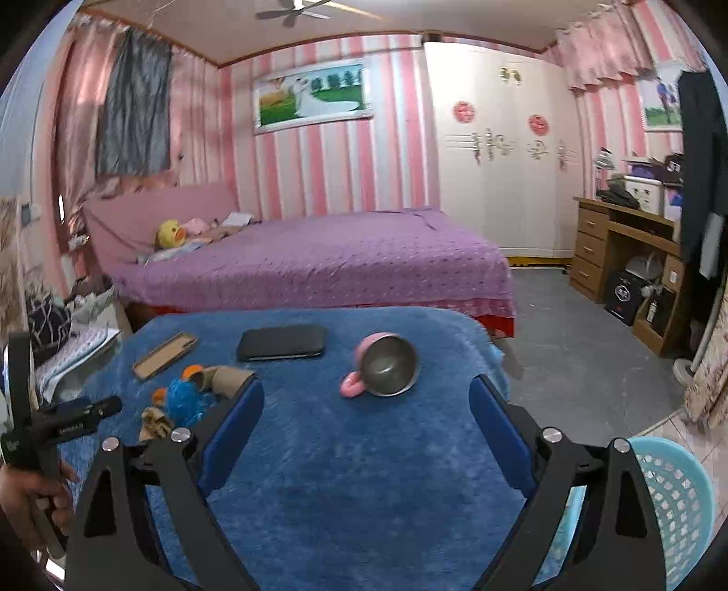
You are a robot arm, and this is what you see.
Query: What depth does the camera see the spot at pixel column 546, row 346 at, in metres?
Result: ~1.181 m.
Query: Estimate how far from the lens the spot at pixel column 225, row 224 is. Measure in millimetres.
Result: ~2509 mm.
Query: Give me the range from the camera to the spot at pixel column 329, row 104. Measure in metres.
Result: ~2.415 m.
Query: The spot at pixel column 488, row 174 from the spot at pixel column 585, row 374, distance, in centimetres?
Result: ~181.3 cm.
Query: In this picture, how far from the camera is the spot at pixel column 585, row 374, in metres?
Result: ~0.933 m.
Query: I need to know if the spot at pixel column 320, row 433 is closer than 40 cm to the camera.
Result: Yes.
